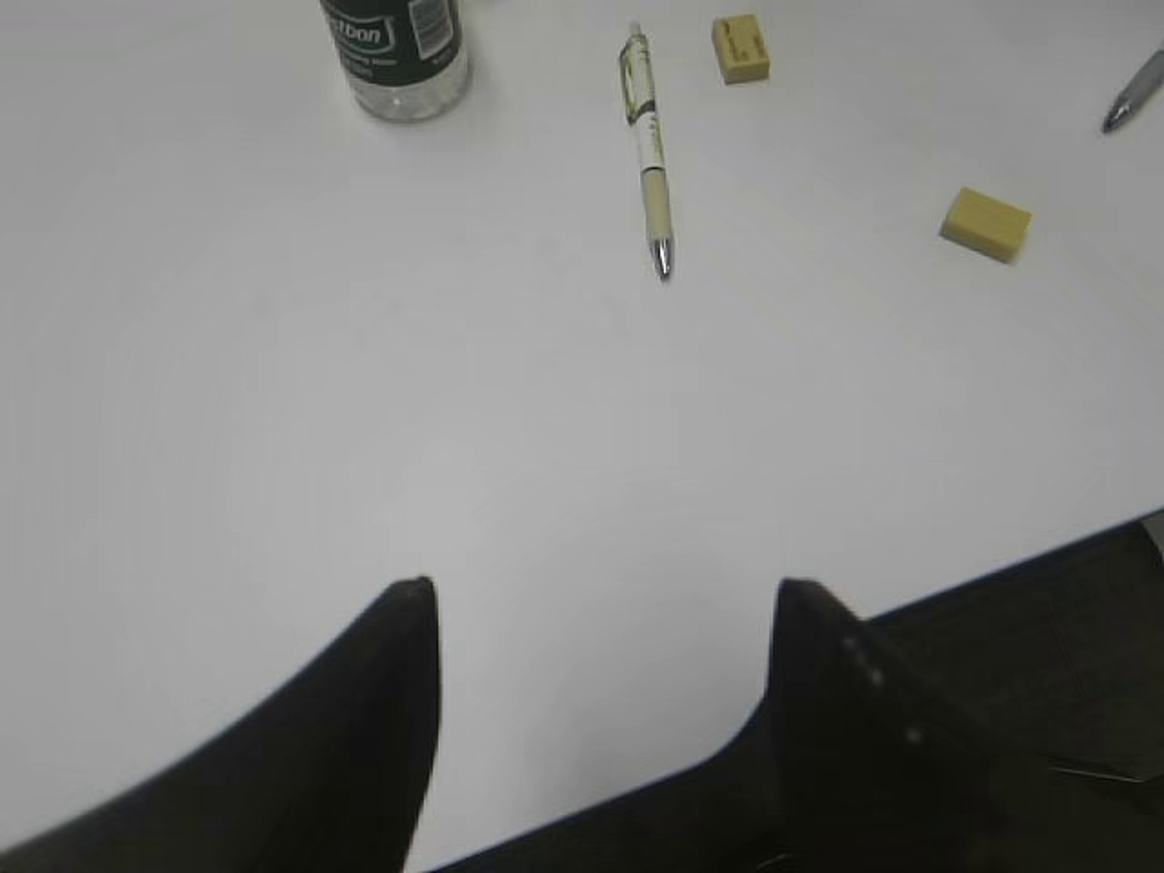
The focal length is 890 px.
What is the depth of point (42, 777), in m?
0.31
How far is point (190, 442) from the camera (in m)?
0.36
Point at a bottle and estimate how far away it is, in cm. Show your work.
Position in the image: (402, 46)
Opposite edges: (341, 60), (468, 60)
Apparent size = 468 − 341 = 127 px
True size ≈ 5.8 cm
Distance from the camera = focal length × true size / apparent size = 890 × 5.8 / 127 = 40.6 cm
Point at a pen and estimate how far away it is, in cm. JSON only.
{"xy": [637, 55], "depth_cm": 43.4}
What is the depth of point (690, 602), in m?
0.33
